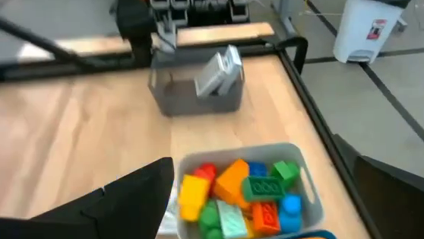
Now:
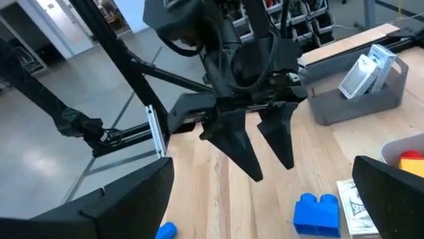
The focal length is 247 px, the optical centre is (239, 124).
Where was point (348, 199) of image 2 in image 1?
hidden
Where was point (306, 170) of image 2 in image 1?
[131, 159]
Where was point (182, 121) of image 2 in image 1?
moved
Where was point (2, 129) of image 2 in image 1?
out of view
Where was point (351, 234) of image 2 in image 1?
hidden
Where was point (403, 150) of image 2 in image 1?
[204, 161]
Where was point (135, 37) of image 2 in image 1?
out of view
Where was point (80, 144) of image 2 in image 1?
out of view
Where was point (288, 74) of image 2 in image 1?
moved
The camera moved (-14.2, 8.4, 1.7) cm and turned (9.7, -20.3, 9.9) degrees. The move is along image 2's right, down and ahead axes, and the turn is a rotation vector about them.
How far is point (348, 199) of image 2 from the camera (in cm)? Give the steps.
Same point in image 1: hidden, so can't triangulate
Estimated depth ≈ 37.7 cm
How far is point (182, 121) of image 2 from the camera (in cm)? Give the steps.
Same point in image 1: it moved, so can't triangulate
Estimated depth ≈ 22.8 cm
